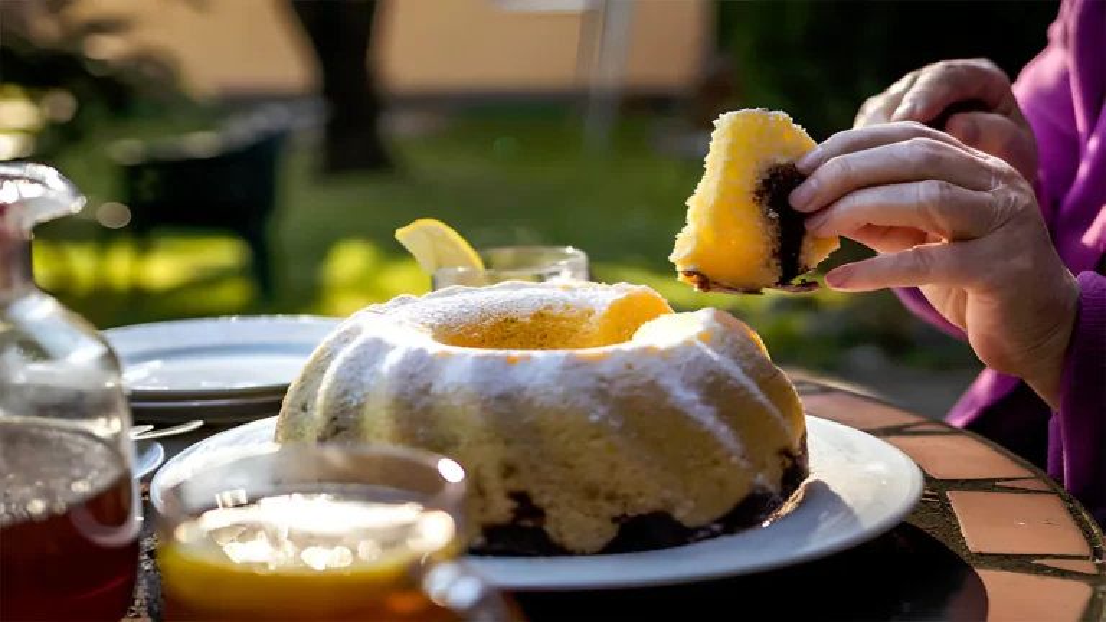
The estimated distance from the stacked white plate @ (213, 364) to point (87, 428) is 0.35 m.
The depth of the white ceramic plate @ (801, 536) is 0.76 m.
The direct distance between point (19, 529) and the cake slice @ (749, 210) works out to 0.35 m.
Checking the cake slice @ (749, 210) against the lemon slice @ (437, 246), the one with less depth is the cake slice.
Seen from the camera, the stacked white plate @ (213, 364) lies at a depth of 1.06 m.
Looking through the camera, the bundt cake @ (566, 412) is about 0.76 m away.
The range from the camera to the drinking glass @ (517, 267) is 1.07 m.
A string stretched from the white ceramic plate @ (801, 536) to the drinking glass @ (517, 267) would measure 0.35 m.
